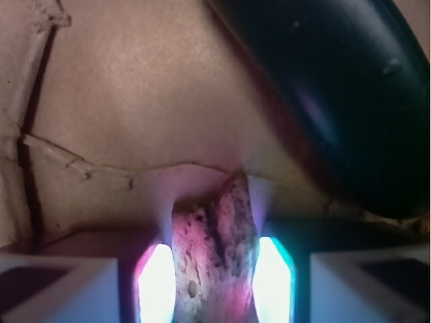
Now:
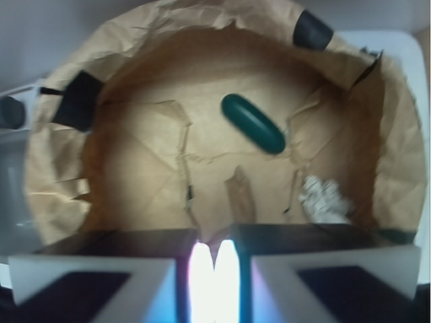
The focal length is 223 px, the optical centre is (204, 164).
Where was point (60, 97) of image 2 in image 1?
out of view
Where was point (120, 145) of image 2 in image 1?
out of view
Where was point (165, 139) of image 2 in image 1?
out of view
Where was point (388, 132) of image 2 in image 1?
out of view
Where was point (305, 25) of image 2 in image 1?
moved
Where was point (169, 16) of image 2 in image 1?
out of view
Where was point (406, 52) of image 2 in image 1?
out of view
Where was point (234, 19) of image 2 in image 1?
out of view
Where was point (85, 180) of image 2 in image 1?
out of view
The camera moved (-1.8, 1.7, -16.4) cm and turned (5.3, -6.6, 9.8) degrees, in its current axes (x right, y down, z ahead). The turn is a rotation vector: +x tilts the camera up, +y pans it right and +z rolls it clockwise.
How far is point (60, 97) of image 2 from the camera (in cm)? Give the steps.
In image 1: out of view, so can't triangulate
Estimated depth ≈ 12.7 cm
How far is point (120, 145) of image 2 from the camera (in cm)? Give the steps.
In image 1: out of view, so can't triangulate
Estimated depth ≈ 22.8 cm
